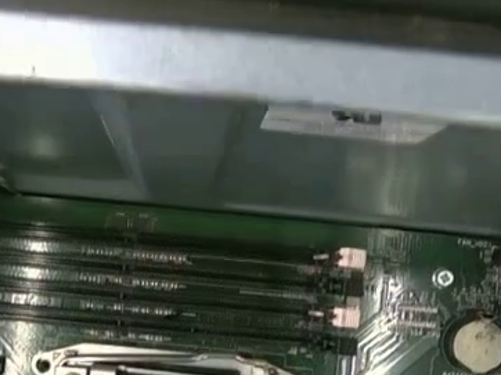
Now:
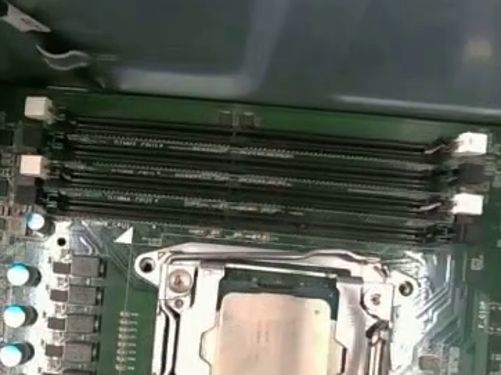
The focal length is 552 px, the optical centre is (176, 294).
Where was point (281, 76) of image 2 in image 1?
[166, 192]
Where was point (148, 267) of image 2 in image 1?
[45, 367]
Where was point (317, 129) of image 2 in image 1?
[209, 233]
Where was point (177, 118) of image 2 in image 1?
[73, 220]
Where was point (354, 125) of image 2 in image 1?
[246, 229]
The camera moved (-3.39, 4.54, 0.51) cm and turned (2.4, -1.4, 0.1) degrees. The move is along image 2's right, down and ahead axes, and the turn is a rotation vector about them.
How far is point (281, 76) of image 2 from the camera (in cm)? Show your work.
In image 1: (166, 192)
Lens distortion: small
With the camera's turn undone = (166, 192) rotated by (-2.4, 1.4, -0.1) degrees = (179, 216)
Shift in y = 216 - 76 = 140 px
Pixels from centre = 216 - 294 = -78 px
Depth = (focal length · move down - pixels from centre · move ahead) / shift = (552 · 4.54 - (-78) · 0.51) / 140 = (2506.08 - (-39.78)) / 140 = 2545.86 / 140 = 18.2 cm
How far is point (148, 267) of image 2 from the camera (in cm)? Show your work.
In image 1: (45, 367)
Lens distortion: small
With the camera's turn undone = (45, 367) rotated by (-2.4, 1.4, -0.1) degrees = (59, 390)
Shift in y = 390 - 267 = 123 px
Pixels from centre = 390 - 294 = 96 px
Depth = (focal length · move down - pixels from centre · move ahead) / shift = (552 · 4.54 - 96 · 0.51) / 123 = (2506.08 - 48.96) / 123 = 2457.12 / 123 = 20.0 cm
